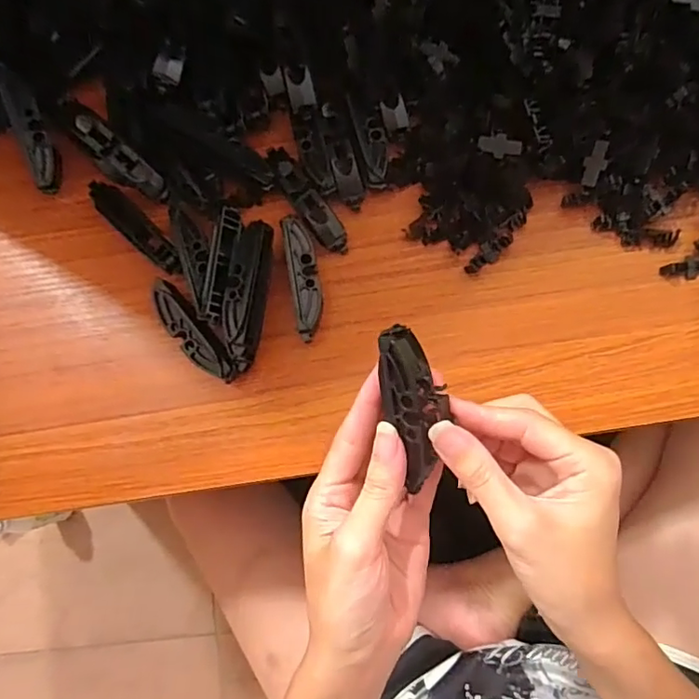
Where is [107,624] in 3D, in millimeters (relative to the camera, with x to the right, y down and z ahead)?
(-422, 487, 979)

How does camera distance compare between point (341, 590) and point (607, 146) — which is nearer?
point (341, 590)

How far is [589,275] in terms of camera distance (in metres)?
0.337

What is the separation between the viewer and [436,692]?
1.414 feet

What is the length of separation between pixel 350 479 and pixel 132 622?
0.909 meters

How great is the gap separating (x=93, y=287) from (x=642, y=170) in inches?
14.27

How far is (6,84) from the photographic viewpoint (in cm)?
40.3

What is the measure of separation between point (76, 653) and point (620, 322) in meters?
1.076

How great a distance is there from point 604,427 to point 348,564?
0.623 ft

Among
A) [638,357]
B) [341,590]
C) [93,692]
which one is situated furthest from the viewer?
[93,692]

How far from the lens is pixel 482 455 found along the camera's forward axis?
0.740 feet

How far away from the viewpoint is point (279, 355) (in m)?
0.367

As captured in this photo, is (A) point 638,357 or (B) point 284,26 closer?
(A) point 638,357

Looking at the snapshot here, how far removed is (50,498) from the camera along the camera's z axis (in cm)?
37.7

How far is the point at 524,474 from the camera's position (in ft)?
0.849

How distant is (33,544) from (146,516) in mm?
216

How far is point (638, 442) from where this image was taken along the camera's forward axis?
45.7 centimetres

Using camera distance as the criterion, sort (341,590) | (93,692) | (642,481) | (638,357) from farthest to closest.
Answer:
(93,692)
(642,481)
(638,357)
(341,590)

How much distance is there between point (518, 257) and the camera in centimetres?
34.8

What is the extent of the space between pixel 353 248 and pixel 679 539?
34.7 centimetres

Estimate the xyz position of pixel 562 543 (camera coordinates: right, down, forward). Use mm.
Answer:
(89, 80, 212)

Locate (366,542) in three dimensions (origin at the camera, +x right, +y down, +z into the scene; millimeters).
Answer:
(8, 82, 227)

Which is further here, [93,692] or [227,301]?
[93,692]
